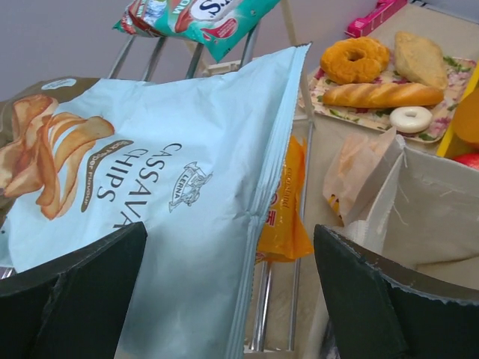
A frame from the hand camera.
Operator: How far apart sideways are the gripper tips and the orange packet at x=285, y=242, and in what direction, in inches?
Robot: 1.9 in to the right
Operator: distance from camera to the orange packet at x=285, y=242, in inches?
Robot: 11.0 in
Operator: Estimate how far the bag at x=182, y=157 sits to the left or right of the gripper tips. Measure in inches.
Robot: 1.0 in to the left
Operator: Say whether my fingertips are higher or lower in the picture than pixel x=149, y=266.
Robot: higher
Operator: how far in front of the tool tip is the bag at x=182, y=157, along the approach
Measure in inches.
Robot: 1.4 in
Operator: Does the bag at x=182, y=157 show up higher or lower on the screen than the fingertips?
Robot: higher
